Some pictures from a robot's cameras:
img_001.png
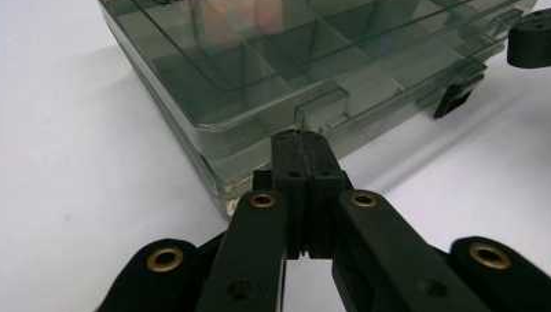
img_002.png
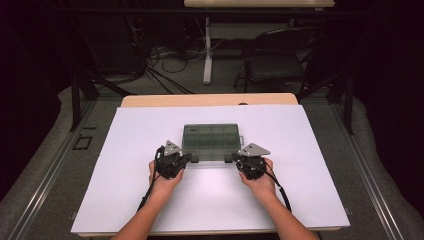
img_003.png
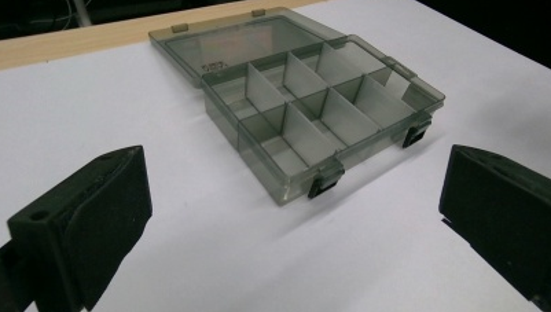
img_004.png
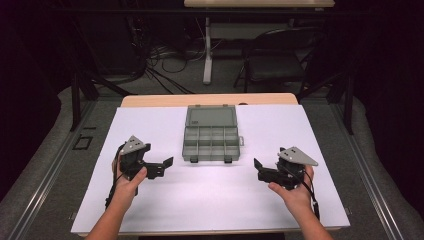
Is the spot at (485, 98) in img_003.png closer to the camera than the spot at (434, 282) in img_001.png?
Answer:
No
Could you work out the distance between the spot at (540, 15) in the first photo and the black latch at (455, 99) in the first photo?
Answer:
Roughly 54 millimetres
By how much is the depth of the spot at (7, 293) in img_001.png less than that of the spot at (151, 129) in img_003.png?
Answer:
151 millimetres
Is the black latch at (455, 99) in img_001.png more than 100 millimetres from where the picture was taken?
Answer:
Yes
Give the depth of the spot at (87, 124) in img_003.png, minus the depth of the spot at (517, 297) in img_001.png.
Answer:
212 millimetres
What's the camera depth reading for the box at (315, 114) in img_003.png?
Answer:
Roughly 291 millimetres
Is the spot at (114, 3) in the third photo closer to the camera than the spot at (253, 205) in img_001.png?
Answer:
No
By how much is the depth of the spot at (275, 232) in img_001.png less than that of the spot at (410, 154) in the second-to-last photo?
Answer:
226 millimetres
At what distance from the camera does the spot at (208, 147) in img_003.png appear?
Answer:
Roughly 263 millimetres
